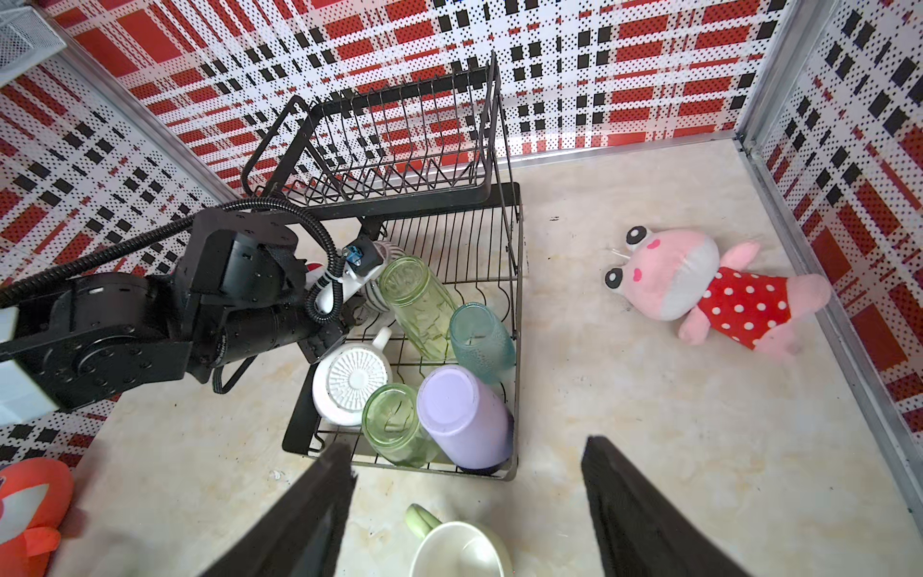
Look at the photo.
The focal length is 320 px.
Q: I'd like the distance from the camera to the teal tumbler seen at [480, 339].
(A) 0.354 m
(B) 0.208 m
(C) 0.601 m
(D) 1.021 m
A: (A) 0.354 m
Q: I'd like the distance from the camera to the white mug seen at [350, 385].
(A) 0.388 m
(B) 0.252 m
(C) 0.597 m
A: (A) 0.388 m
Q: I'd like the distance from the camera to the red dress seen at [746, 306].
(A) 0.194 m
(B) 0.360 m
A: (B) 0.360 m
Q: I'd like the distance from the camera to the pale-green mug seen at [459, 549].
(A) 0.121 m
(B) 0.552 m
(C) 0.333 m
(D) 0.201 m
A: (C) 0.333 m
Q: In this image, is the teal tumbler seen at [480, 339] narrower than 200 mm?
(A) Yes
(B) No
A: (A) Yes
